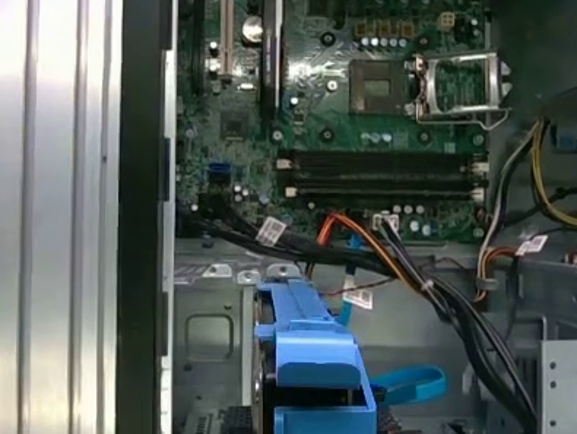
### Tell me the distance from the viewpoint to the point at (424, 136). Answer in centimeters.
45.1 cm

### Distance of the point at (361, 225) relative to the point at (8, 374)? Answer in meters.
0.295 m

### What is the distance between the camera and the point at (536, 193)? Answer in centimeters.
43.4 cm

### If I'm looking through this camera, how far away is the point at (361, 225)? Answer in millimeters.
422 mm

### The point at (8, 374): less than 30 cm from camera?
no

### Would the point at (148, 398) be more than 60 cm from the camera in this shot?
no

